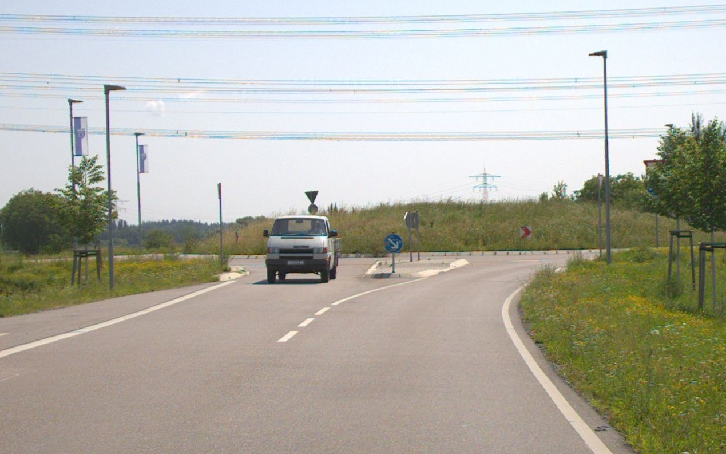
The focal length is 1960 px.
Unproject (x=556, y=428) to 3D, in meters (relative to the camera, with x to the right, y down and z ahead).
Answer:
(1.47, 1.52, 14.81)

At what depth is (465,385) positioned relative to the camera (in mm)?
19082

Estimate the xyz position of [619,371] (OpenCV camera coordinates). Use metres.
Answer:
(2.49, 1.39, 18.98)

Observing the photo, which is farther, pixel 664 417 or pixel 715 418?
pixel 664 417

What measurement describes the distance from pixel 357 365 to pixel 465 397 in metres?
4.10

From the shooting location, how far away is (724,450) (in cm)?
1243

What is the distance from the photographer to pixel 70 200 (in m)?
54.5

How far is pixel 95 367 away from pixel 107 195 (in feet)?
112

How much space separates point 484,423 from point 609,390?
3435mm

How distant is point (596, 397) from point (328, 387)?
2639mm

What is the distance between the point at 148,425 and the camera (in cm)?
1488

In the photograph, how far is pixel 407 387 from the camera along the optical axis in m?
18.7

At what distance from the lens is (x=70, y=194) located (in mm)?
54620

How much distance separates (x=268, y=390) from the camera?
18.0m

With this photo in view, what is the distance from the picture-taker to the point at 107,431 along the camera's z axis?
1457 cm

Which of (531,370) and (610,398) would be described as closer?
(610,398)

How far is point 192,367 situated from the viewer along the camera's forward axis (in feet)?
69.1

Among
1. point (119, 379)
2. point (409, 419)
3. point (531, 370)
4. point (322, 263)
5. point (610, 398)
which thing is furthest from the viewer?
point (322, 263)

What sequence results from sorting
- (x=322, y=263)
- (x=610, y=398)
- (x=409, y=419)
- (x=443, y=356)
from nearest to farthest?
(x=409, y=419) < (x=610, y=398) < (x=443, y=356) < (x=322, y=263)

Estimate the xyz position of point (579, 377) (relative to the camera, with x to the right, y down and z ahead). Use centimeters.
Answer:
(224, 154, 2012)

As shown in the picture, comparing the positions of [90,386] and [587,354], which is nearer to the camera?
[90,386]

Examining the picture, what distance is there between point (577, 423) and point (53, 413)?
423 centimetres

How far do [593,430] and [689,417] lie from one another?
730 millimetres
